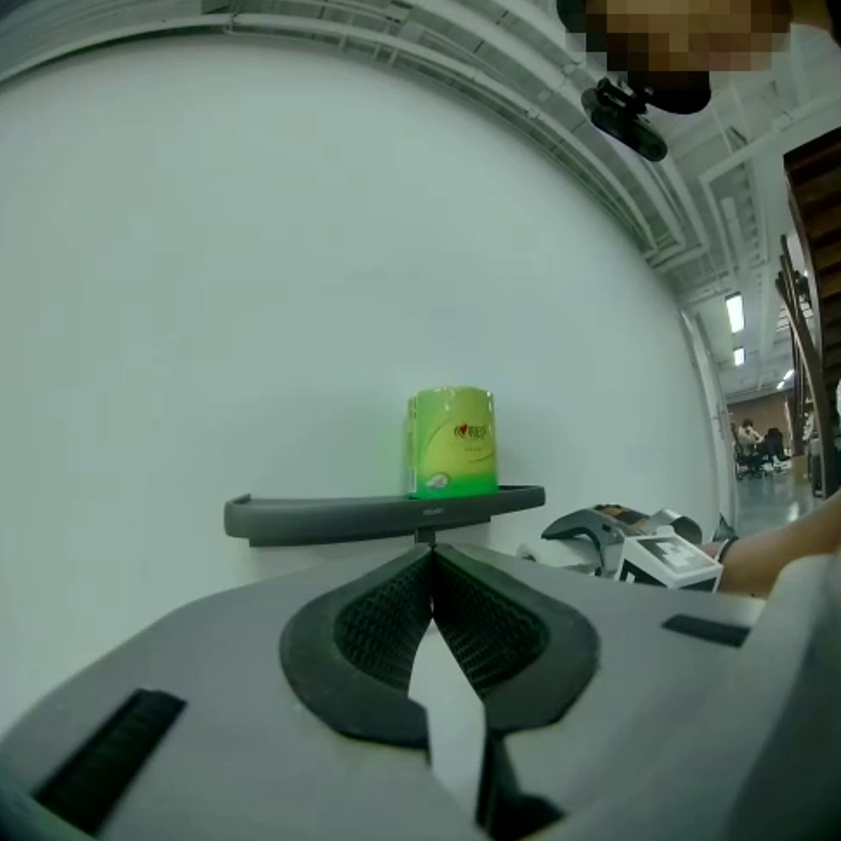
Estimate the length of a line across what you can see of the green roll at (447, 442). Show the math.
Real span ≈ 8.5 cm
Edge pixels: (406, 442), (495, 442)
Span in pixels = 495 − 406 = 89 px
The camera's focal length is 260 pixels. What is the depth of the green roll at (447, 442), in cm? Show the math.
Depth = focal length × real span ÷ span in pixels = 260 × 8.5 ÷ 89 = 24.8 cm
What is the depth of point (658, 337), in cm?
102.8
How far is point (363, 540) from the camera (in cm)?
25.2
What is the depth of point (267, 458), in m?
0.225
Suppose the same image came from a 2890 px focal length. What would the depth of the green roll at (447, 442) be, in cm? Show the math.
Depth = focal length × real span ÷ span in pixels = 2890 × 8.5 ÷ 89 = 276.0 cm
